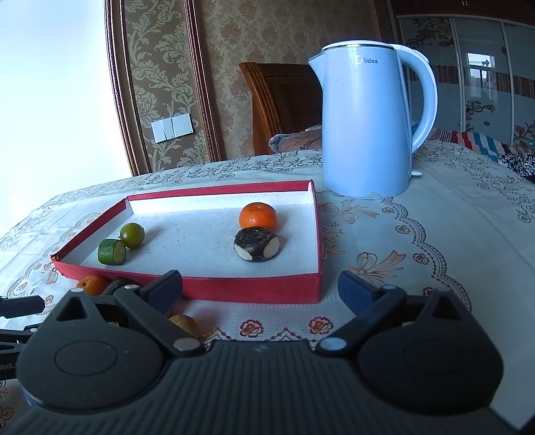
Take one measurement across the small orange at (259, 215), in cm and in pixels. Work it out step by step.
Real size ≈ 4.2 cm
Edge pixels: (239, 214), (276, 217)
Size in pixels = √((276 − 239)² + (217 − 214)²) = 37 px
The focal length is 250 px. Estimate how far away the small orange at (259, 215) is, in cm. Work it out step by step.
Distance = focal length × real size / size in pixels = 250 × 4.2 / 37 = 28.4 cm
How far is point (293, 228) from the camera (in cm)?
29.4
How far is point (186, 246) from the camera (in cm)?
29.0
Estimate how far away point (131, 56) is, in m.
0.750
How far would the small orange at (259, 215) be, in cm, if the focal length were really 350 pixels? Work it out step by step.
Distance = focal length × real size / size in pixels = 350 × 4.2 / 37 = 39.7 cm
